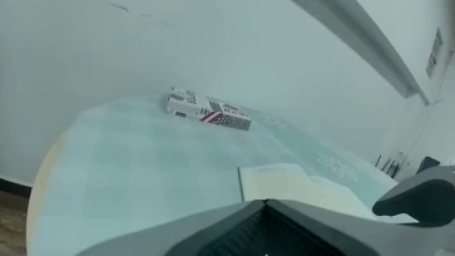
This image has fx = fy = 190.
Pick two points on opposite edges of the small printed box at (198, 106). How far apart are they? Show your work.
Real size ≈ 24.7 cm
Edges: (169, 99), (249, 118)
Apparent size = sqrt((249 - 169)^2 + (118 - 99)^2) = 82 px
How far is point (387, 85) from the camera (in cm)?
158.7
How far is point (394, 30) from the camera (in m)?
1.123
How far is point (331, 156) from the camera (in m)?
0.673
